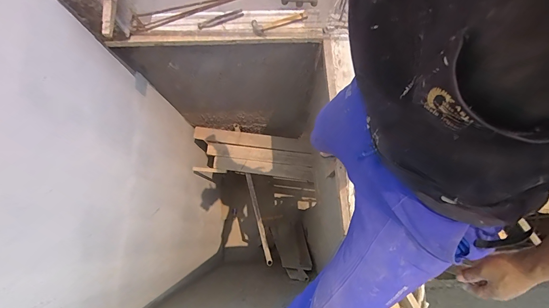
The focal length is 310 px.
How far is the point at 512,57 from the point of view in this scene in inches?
7.26

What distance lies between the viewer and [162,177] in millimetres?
2096

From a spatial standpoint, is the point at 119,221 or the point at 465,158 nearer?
the point at 465,158

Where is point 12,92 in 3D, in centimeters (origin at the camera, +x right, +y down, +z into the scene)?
(-82.2, -19.5, 100.0)

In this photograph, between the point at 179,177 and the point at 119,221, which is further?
the point at 179,177

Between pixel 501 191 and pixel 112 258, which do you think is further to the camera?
pixel 112 258

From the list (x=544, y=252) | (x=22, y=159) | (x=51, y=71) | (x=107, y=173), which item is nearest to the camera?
(x=544, y=252)

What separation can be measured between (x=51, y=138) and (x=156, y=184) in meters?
0.860

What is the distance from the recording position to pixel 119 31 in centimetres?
140.3

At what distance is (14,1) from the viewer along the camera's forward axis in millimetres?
998

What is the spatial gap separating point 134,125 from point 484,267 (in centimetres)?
168.4

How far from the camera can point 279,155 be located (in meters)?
2.504

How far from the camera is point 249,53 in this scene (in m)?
1.686

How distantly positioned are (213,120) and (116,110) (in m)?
1.121

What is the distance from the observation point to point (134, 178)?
1697 mm

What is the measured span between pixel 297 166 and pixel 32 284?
69.39 inches

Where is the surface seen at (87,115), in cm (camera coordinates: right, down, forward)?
(-81.4, -16.9, 137.3)

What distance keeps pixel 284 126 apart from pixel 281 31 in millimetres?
1375

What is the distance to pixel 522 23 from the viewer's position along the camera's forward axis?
0.170 m

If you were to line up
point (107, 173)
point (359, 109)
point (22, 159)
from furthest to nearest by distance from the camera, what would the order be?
point (107, 173) > point (22, 159) > point (359, 109)

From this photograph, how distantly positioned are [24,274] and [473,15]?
131.9 centimetres

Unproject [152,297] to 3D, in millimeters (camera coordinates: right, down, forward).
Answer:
(-757, 893, 1938)

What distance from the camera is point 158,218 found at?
6.581 feet
